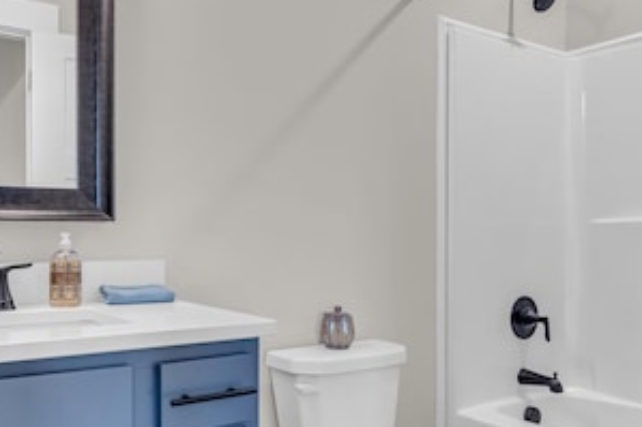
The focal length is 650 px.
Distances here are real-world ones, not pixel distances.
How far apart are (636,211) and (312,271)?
4.58ft

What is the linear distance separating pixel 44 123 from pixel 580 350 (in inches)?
90.4

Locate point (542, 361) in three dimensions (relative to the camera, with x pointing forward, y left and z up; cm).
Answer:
(275, -88, -61)

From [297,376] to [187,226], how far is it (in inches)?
21.3

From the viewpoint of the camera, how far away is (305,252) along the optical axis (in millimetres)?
2099

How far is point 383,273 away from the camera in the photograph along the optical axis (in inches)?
90.6

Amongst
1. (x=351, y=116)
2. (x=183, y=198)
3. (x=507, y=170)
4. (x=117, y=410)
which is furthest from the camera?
(x=507, y=170)

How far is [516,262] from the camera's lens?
105 inches

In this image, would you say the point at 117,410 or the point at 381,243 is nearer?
the point at 117,410

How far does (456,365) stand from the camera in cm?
245

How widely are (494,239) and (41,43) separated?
5.86 ft

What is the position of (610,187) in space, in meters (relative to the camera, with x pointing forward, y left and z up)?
(2.78, -1.15, 0.10)

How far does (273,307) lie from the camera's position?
2008 mm

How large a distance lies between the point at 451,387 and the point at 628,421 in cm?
69

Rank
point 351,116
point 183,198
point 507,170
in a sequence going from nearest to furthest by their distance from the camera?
point 183,198, point 351,116, point 507,170

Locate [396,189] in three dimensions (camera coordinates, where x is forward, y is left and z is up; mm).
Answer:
(2355, -254, 79)

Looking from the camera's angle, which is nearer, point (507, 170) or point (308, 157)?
point (308, 157)

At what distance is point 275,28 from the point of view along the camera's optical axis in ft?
6.74

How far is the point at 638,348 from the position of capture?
8.63 ft

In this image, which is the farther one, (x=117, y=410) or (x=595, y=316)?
(x=595, y=316)

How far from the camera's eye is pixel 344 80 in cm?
222

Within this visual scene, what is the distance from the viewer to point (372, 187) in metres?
2.29

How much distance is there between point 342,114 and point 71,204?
3.20ft
